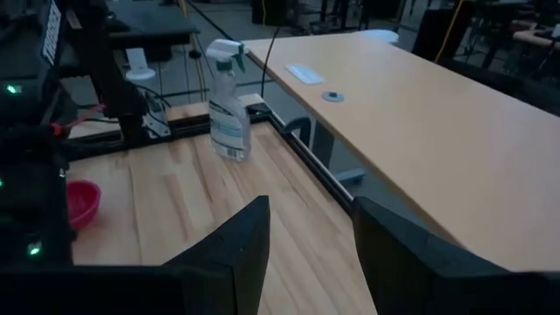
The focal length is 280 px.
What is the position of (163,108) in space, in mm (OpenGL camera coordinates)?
(-344, 148, -827)

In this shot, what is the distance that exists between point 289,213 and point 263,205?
1.630ft

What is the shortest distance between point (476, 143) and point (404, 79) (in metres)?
0.45

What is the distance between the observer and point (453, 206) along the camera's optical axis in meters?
0.57

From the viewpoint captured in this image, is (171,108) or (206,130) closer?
(206,130)

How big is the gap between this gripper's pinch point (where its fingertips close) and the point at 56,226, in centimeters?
24.5

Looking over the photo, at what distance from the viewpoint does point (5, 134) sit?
22.0cm

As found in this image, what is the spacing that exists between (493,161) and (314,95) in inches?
20.92

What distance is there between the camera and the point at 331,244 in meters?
0.53

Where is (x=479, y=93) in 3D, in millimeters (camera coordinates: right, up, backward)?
(729, 241, -1034)

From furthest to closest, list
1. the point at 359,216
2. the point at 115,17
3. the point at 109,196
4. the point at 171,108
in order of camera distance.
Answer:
the point at 115,17, the point at 171,108, the point at 109,196, the point at 359,216

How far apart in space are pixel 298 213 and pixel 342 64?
831mm

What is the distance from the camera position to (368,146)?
72.5 cm

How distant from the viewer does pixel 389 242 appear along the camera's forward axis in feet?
0.25

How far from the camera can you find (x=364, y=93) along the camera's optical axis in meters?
0.98

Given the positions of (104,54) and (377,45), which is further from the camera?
(377,45)

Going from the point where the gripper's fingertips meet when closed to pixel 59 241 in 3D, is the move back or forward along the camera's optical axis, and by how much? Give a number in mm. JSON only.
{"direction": "forward", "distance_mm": 134}

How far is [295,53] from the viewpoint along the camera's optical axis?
1.27 metres

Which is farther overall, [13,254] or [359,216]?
[13,254]

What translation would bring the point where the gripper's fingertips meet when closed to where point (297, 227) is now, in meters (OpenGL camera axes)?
(0.022, -0.116, -0.447)

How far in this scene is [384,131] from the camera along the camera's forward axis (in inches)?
30.84

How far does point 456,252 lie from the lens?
0.209 feet

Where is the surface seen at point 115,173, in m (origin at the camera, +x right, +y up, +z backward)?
(-0.377, -0.033, -0.641)

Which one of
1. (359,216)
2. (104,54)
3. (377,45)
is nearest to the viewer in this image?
(359,216)

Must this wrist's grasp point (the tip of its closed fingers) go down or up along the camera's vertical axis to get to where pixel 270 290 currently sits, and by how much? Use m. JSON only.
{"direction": "down", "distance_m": 0.193}

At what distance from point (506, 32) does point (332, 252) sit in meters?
3.10

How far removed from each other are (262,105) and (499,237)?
68.8 centimetres
